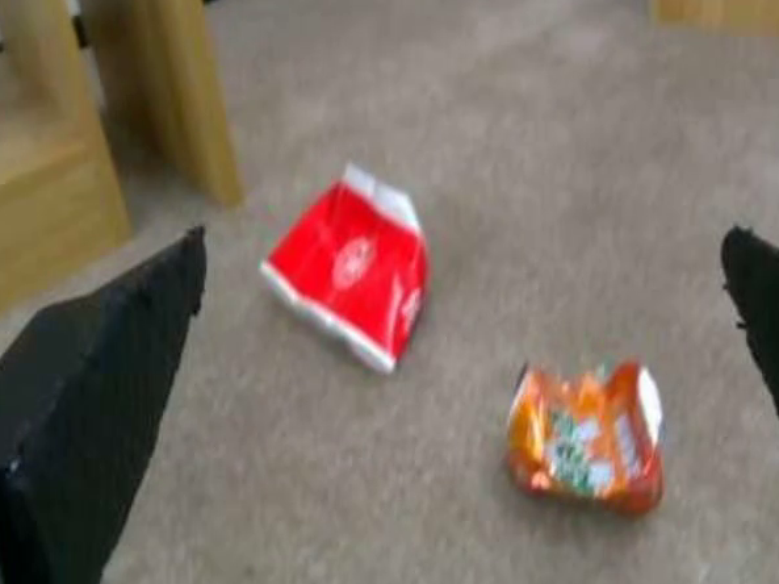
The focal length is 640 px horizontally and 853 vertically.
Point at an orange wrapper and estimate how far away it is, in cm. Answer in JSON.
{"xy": [586, 437], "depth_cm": 39.3}
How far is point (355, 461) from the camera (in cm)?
44.1
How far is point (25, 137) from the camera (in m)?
0.657
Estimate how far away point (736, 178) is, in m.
0.633
